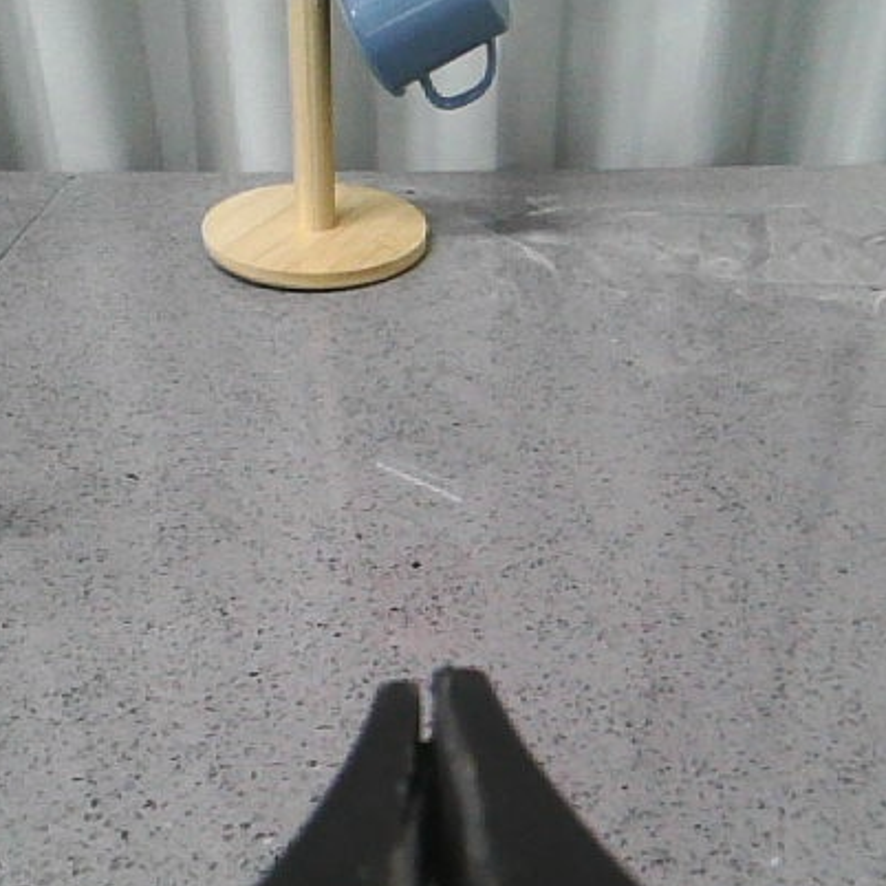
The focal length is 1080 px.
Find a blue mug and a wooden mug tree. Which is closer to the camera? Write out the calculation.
Blue mug: pixel (419, 14), depth: about 51.9 cm
Wooden mug tree: pixel (316, 234), depth: about 59.8 cm
Comparison: 51.9 < 59.8
Closer: blue mug
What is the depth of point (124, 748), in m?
0.311
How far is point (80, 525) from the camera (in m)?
0.399
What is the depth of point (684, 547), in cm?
38.7
